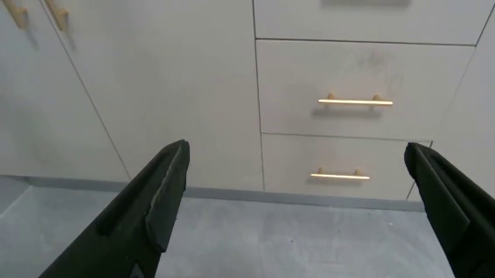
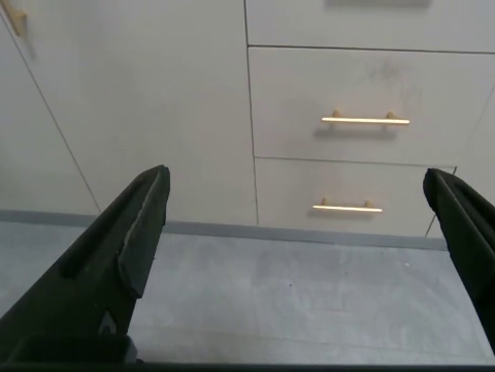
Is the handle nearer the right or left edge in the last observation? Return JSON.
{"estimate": "right"}

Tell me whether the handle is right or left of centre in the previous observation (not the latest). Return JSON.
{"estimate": "right"}

